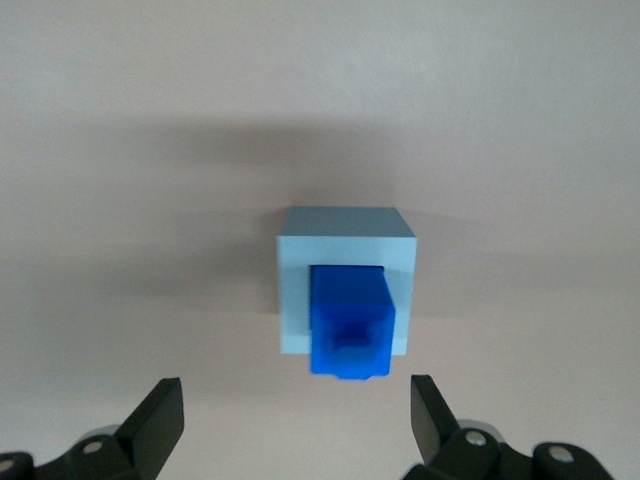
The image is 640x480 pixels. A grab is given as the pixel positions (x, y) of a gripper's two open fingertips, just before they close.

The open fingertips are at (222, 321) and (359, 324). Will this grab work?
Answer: No

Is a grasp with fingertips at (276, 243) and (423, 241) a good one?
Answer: No

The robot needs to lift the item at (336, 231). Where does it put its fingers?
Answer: [[277, 320], [418, 333]]

